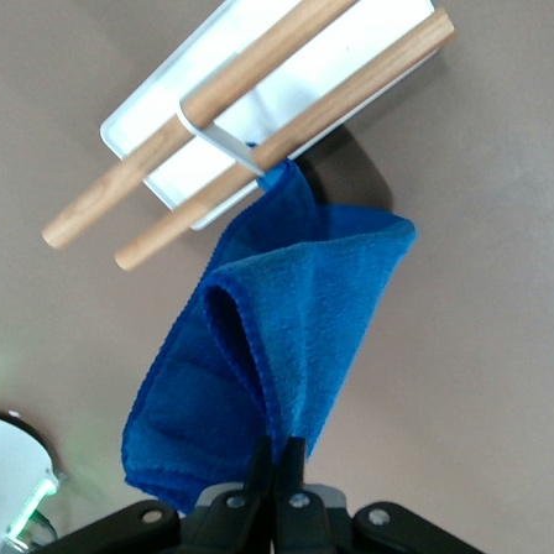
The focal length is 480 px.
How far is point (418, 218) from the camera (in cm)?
39.6
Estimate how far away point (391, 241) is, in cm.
27.0
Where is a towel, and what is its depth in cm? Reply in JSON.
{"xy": [251, 364], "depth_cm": 16.3}
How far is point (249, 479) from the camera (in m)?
0.13
